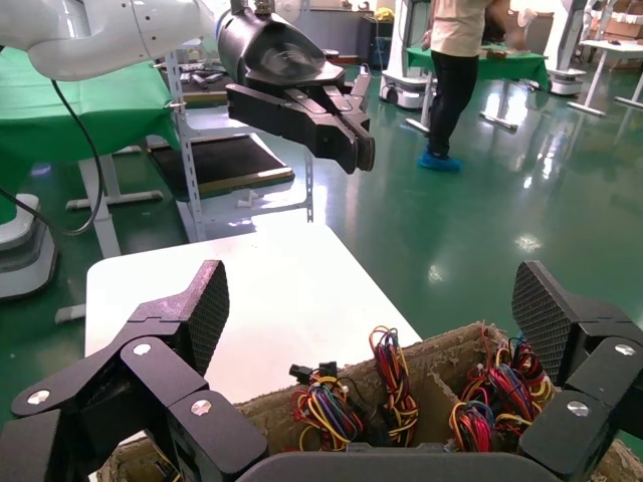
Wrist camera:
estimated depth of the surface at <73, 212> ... 2.66m
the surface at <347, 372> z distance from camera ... 0.42m
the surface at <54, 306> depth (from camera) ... 1.94m
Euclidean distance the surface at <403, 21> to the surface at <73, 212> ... 3.08m
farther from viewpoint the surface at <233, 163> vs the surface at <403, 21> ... the surface at <403, 21>
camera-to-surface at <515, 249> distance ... 2.20m
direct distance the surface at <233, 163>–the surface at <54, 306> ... 1.00m
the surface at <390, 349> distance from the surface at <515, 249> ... 2.01m
